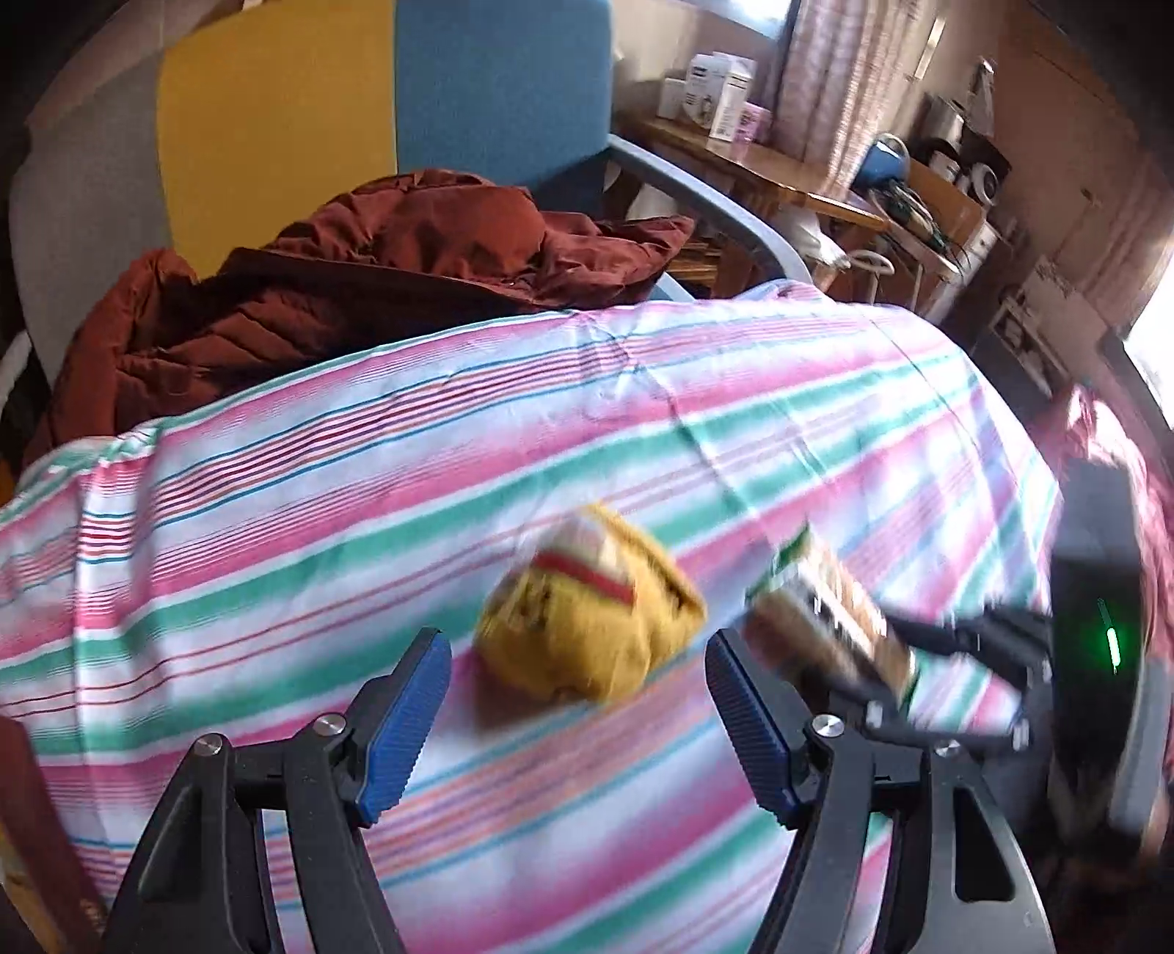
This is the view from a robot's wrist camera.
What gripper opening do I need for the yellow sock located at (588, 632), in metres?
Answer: 0.072
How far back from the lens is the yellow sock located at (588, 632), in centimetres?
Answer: 12.7
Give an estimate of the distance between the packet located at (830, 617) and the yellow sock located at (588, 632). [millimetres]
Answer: 118
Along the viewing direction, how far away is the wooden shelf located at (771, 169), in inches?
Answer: 25.4
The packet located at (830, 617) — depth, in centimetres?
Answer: 17.3
